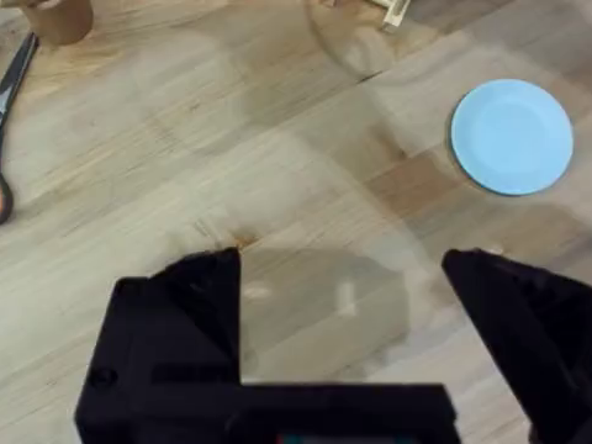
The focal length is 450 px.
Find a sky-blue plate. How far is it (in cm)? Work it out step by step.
Pixel: (511, 131)
Opposite edges: (452, 136), (572, 136)
Size in pixels = 572 - 452 = 120 px
Actual size ≈ 11.4 cm
Depth = focal length × actual size / size in pixels = 450 × 11.4 / 120 = 42.8 cm
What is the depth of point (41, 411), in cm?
40.1
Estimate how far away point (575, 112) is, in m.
0.439
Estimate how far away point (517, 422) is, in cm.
39.7
